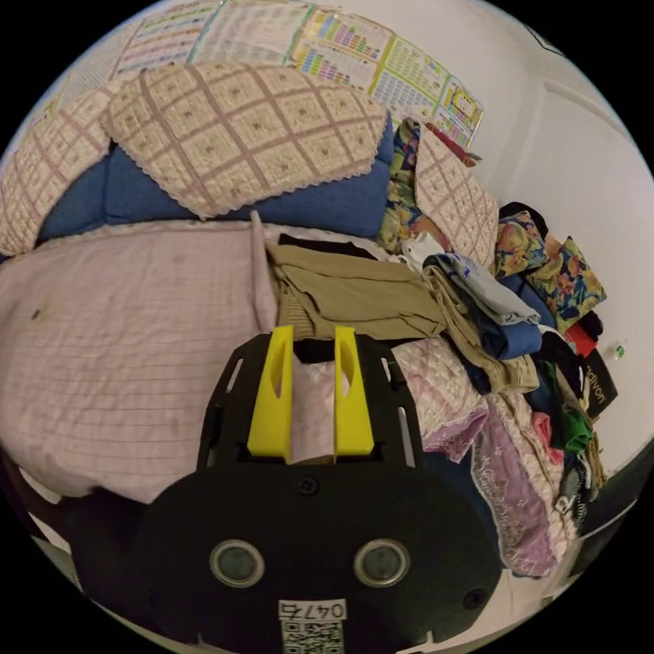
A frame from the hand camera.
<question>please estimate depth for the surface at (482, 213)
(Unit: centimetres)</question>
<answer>~116.7 cm.</answer>
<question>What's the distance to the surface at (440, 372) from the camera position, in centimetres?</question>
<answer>~52.1 cm.</answer>
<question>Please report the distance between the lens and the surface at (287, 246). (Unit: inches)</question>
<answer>~23.5 in.</answer>
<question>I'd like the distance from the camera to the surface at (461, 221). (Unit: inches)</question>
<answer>~42.6 in.</answer>
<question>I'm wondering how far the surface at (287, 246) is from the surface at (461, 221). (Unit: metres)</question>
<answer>~1.218 m.</answer>
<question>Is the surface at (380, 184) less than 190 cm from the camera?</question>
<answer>Yes.</answer>
